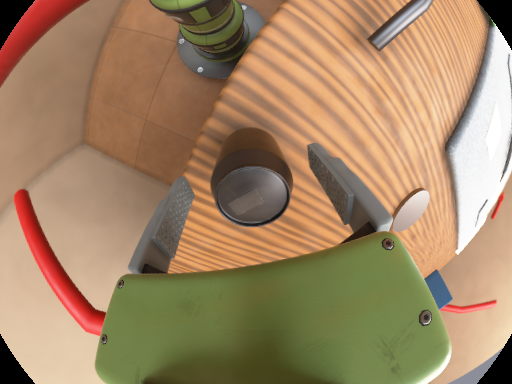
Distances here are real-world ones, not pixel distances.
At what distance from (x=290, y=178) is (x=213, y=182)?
0.06 metres

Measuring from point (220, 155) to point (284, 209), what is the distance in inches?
2.59

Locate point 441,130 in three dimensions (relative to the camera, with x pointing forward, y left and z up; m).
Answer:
(0.175, -0.333, 0.110)

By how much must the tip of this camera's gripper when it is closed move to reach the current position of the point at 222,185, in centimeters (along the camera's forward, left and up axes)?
(-2.5, 1.5, -1.3)

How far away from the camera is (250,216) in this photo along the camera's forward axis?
13.7 centimetres

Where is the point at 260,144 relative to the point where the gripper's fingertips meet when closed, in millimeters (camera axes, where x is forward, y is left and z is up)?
(-17, -11, 18)

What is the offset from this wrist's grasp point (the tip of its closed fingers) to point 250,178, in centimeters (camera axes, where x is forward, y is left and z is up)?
(-2.7, -0.4, -0.8)

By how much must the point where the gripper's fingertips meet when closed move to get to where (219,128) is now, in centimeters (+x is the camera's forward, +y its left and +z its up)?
(3.4, 3.2, 5.1)

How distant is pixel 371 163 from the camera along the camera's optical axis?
0.21 m

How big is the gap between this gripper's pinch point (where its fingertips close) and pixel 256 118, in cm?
6.8

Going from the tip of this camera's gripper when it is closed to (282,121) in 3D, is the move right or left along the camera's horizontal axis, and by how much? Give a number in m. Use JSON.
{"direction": "right", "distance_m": 0.036}

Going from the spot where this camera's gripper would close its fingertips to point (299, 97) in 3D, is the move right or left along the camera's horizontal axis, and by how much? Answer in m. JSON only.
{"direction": "right", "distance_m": 0.053}

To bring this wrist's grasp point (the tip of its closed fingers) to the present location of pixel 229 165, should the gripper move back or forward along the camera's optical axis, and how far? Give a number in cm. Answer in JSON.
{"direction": "back", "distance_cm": 2.9}

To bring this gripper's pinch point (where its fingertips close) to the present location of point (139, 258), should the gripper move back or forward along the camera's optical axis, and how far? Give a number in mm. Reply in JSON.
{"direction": "back", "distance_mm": 71}

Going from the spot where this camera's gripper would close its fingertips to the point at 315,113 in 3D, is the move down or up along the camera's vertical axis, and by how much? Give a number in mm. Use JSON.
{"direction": "up", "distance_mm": 69}

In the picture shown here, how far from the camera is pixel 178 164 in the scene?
3.171 ft

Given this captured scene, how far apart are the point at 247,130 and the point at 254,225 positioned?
8.7 cm

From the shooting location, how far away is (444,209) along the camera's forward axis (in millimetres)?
303

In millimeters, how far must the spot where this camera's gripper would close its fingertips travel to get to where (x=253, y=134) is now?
33

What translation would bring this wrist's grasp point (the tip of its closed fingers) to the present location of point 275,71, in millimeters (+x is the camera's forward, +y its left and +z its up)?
(2, -27, 103)
